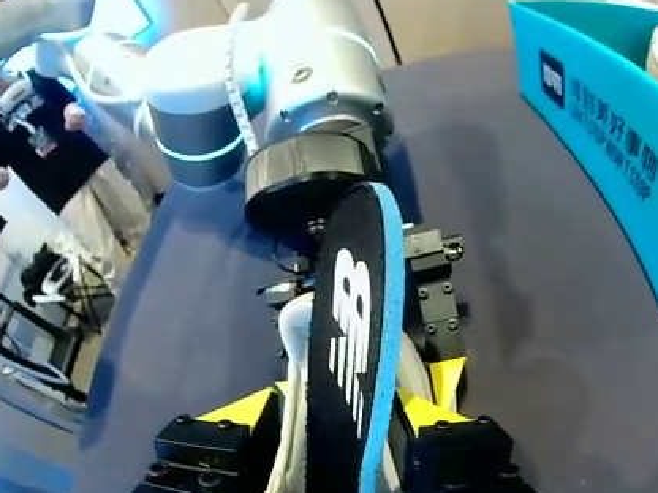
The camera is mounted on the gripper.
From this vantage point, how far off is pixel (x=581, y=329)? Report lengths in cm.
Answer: 18.4
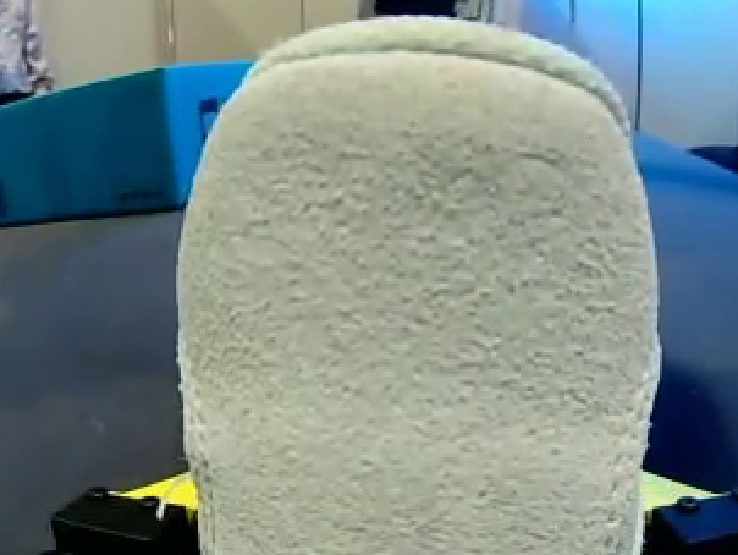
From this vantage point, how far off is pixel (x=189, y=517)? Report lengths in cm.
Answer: 7.4
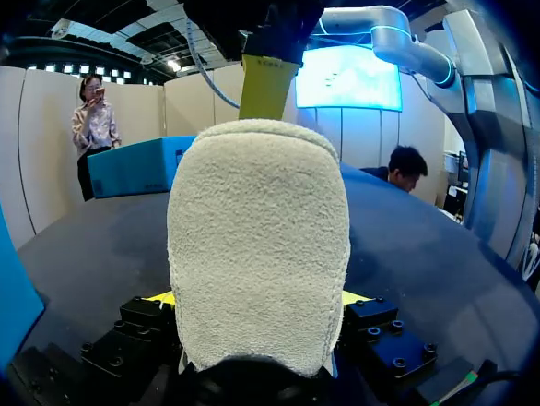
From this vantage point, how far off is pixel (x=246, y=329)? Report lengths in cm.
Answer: 4.5
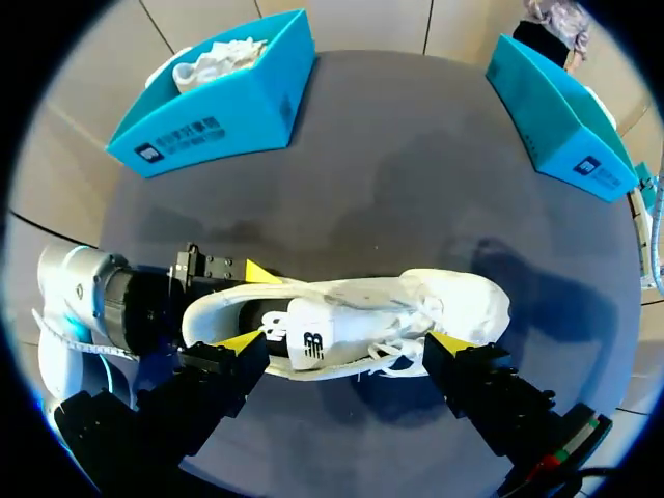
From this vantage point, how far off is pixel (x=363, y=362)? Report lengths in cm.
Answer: 13.1
